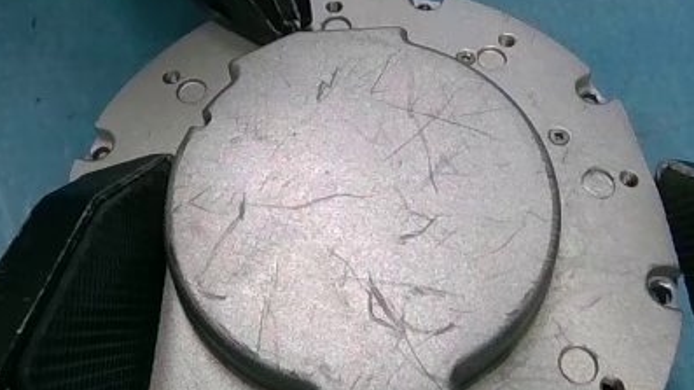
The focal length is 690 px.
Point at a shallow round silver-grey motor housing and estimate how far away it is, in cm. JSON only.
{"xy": [420, 333], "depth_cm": 7.9}
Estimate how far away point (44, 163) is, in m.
0.150
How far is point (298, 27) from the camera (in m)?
0.113
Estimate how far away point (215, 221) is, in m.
0.089
